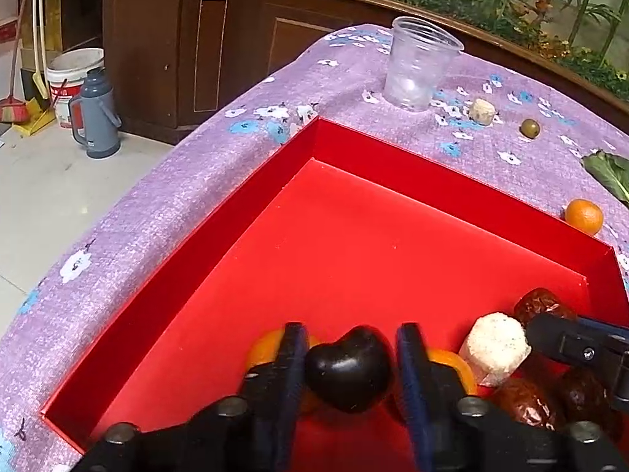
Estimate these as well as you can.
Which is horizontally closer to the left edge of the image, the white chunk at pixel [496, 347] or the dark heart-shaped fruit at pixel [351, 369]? The dark heart-shaped fruit.
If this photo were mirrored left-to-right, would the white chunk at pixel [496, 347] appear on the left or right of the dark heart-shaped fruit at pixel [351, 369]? Left.
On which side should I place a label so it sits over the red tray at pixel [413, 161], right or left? Right.
